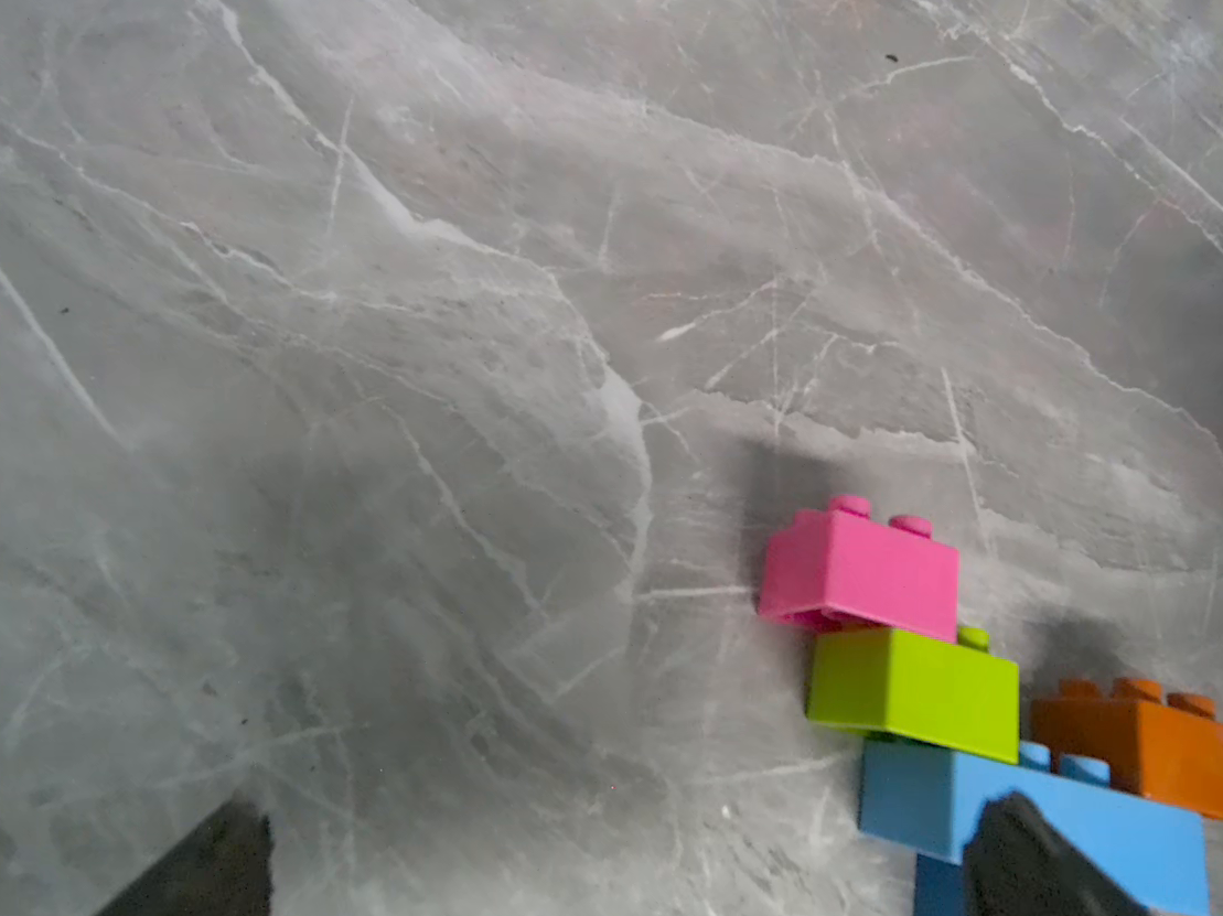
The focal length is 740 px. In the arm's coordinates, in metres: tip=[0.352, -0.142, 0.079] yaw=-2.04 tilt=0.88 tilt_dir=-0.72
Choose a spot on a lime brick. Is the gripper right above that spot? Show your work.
Lime brick: pixel (913, 694)
Spot straight below the gripper: (545, 795)
Offset right in the image ~ 0.070 m
Offset up in the image ~ 0.017 m
Image right, in the arm's axes = (cos(yaw), sin(yaw)) = (cos(-2.04), sin(-2.04)) = (-0.452, -0.892)
Image up, in the arm's axes = (-sin(yaw), cos(yaw)) = (0.892, -0.452)
Move = offset right * image right + offset up * image up = 0.070 * (-0.452, -0.892) + 0.017 * (0.892, -0.452) = (-0.016, -0.070) m
New position = tip + move = (0.352, -0.142) + (-0.016, -0.070) = (0.336, -0.212) m
Length of the move = sqrt((-0.016)**2 + (-0.070)**2) = 0.072 m
Lined up (within 0.02 m)? 0.072 >= 0.02, so no
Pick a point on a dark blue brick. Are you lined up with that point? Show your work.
Dark blue brick: pixel (942, 912)
Spot straight below the gripper: (545, 795)
Offset right in the image ~ 0.087 m
Offset up in the image ~ -0.023 m
Image right, in the arm's axes = (cos(yaw), sin(yaw)) = (cos(-2.04), sin(-2.04)) = (-0.452, -0.892)
Image up, in the arm's axes = (-sin(yaw), cos(yaw)) = (0.892, -0.452)
Move = offset right * image right + offset up * image up = 0.087 * (-0.452, -0.892) + (-0.023) * (0.892, -0.452) = (-0.060, -0.067) m
New position = tip + move = (0.352, -0.142) + (-0.060, -0.067) = (0.292, -0.209) m
Length of the move = sqrt((-0.060)**2 + (-0.067)**2) = 0.090 m
Lined up (within 0.02 m)? 0.090 >= 0.02, so no
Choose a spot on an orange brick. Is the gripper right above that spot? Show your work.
Orange brick: pixel (1148, 753)
Spot straight below the gripper: (545, 795)
Offset right in the image ~ 0.125 m
Offset up in the image ~ 0.007 m
Image right, in the arm's axes = (cos(yaw), sin(yaw)) = (cos(-2.04), sin(-2.04)) = (-0.452, -0.892)
Image up, in the arm's axes = (-sin(yaw), cos(yaw)) = (0.892, -0.452)
Move = offset right * image right + offset up * image up = 0.125 * (-0.452, -0.892) + 0.007 * (0.892, -0.452) = (-0.050, -0.115) m
New position = tip + move = (0.352, -0.142) + (-0.050, -0.115) = (0.302, -0.257) m
Length of the move = sqrt((-0.050)**2 + (-0.115)**2) = 0.125 m
Lined up (within 0.02 m)? 0.125 >= 0.02, so no
